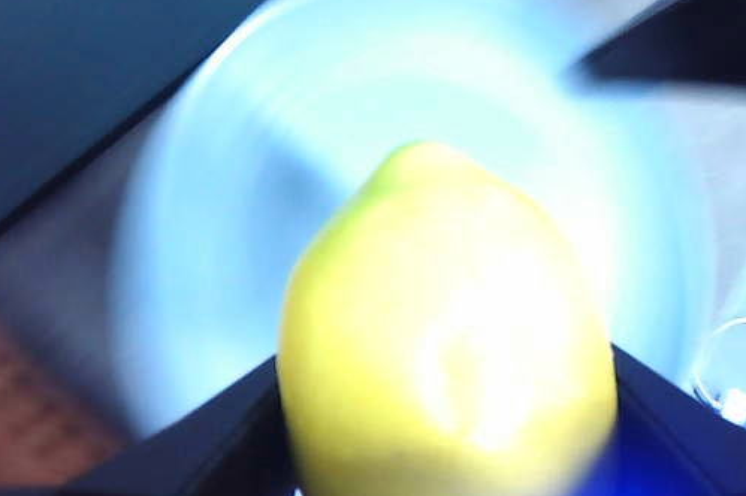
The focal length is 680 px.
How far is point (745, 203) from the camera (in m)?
0.39
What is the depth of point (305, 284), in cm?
10.1
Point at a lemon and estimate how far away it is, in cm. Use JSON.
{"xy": [449, 398], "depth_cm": 8.7}
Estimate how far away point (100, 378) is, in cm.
27.4
